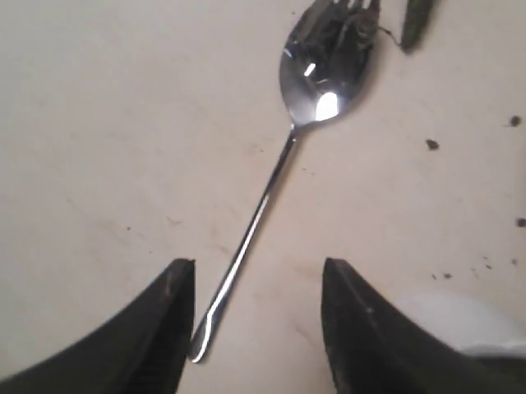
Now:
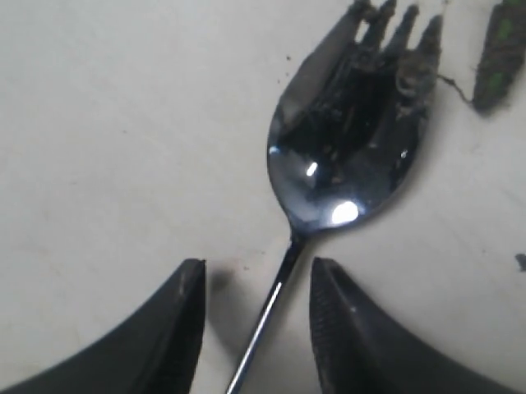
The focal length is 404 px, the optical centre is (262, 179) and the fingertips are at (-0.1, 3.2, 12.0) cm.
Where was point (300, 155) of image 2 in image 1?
[302, 61]
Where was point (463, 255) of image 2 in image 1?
[396, 140]
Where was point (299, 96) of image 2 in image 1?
[302, 31]
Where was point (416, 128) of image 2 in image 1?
[368, 54]
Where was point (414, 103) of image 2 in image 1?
[366, 41]
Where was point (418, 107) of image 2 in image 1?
[368, 44]
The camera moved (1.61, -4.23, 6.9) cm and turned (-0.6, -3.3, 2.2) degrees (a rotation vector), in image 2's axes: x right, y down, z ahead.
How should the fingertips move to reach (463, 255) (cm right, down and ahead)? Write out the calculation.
Match in image 1: (396, 140)
Lens distortion: small
With the camera's turn undone = (396, 140) rotated by (0.6, 3.3, -2.2) degrees = (421, 129)
Disparity in y = 129 - 255 = -126 px
Pixels from centre = 129 - 179 = -50 px
Depth = (focal length * move down - pixels from centre * move ahead) / disparity = (404 * (-4.23) - (-50) * 6.9) / (-126) = (-1708.92 - (-345)) / (-126) = -1363.92 / (-126) = 10.8 cm
Right of the camera = (x - centre x) * depth / focal length = (463 - 262) * 10.8 / 404 = 5.4 cm
Down from the camera = (y - centre y) * depth / focal length = (255 - 179) * 10.8 / 404 = 2.0 cm
From the fingertips = (right, down, depth) - fingertips = (5.4, 2.0, 10.8) - (-0.1, 3.2, 12.0) = (5.5, -1.2, -1.2) cm
Between the fingers? no
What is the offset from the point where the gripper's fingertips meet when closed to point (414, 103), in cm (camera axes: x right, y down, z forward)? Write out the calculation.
Match in image 1: (366, 41)
Lens distortion: small
With the camera's turn undone = (366, 41) rotated by (0.6, 3.3, -2.2) degrees = (386, 30)
Disparity in y = 30 - 103 = -73 px
Pixels from centre = 30 - 179 = -149 px
Depth = (focal length * move down - pixels from centre * move ahead) / disparity = (404 * (-4.23) - (-149) * 6.9) / (-73) = (-1708.92 - (-1028.1)) / (-73) = -680.82 / (-73) = 9.3 cm
Right of the camera = (x - centre x) * depth / focal length = (414 - 262) * 9.3 / 404 = 3.5 cm
Down from the camera = (y - centre y) * depth / focal length = (103 - 179) * 9.3 / 404 = -1.7 cm
From the fingertips = (right, down, depth) - fingertips = (3.5, -1.7, 9.3) - (-0.1, 3.2, 12.0) = (3.6, -4.9, -2.7) cm
Between the fingers? no
